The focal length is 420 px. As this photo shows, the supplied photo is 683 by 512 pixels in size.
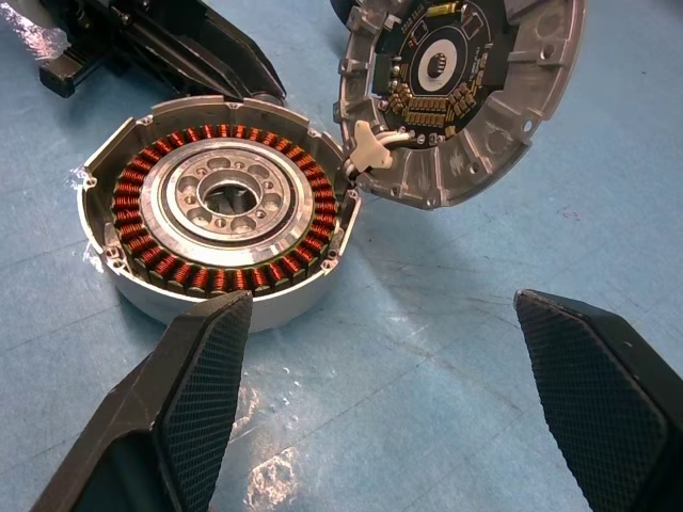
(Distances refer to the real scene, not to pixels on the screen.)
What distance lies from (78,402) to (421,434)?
0.118 meters

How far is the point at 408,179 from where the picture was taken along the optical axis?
146 millimetres

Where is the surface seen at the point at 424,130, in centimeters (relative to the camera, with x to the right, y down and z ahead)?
(3.0, -4.4, 14.6)

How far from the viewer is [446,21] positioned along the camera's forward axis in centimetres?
13.7

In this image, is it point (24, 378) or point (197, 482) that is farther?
point (24, 378)

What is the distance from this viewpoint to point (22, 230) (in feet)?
0.530

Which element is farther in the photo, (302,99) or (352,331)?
(302,99)

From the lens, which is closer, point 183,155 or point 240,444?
point 240,444

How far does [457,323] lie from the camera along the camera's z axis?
0.591 ft

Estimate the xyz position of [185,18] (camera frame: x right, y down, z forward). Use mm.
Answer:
(-74, -116, 202)

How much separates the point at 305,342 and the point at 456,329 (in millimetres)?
65

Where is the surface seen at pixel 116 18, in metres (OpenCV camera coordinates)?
(-0.097, -0.105, 0.182)

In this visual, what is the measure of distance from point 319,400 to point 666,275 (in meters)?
0.200

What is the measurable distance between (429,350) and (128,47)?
7.59 inches

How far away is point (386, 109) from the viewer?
0.159 metres

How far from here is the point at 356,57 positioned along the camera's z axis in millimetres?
163

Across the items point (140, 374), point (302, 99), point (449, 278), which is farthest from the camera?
point (302, 99)

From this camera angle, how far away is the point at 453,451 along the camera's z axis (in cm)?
15.3

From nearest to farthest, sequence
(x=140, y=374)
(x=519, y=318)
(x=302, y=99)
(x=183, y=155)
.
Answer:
1. (x=140, y=374)
2. (x=519, y=318)
3. (x=183, y=155)
4. (x=302, y=99)

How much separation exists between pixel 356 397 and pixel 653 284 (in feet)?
0.572

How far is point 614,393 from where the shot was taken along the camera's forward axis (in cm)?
6.7

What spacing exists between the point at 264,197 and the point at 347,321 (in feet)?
0.195

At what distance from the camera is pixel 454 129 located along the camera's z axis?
0.134 metres
